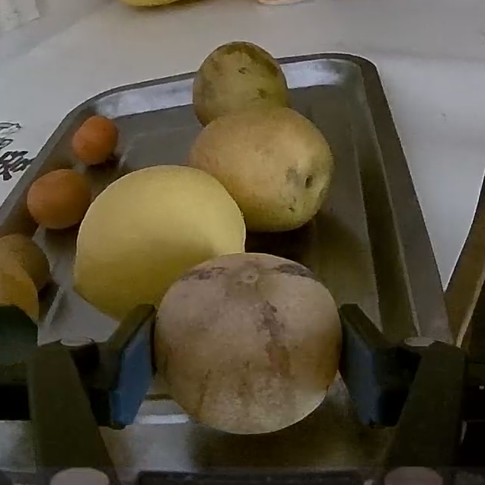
Question: If the camera moved only as far as the brown round fruit located at (57, 201) is away, would it still fall short of the pale mottled fruit located at (247, 339)?
Answer: No.

Question: If a vertical line is drawn on the image halfway between the brown round fruit located at (57, 201) and the pale mottled fruit located at (247, 339), is the brown round fruit located at (57, 201) to its right or left?
Answer: Left.

Question: Between the dull greenish-yellow round fruit located at (239, 77) and the brown round fruit located at (57, 201), which has the larger pixel column number, counting from the image's left edge: the brown round fruit located at (57, 201) or the dull greenish-yellow round fruit located at (239, 77)?
Answer: The dull greenish-yellow round fruit.

Question: If a bug swapped left and right in a detector, which object would it wrongly call the right one, the large yellow fruit located at (158, 221) or the dull greenish-yellow round fruit located at (239, 77)?
Answer: The large yellow fruit.

Question: In the OpenGL convention, where the camera looks down the negative z axis, which object has a z value nearer to zero, the brown round fruit located at (57, 201) or the large yellow fruit located at (158, 221)?
Answer: The large yellow fruit.

Question: If a depth image from this camera shows near things brighter, would the large yellow fruit located at (158, 221) appear brighter than the dull greenish-yellow round fruit located at (239, 77)?
Answer: Yes.

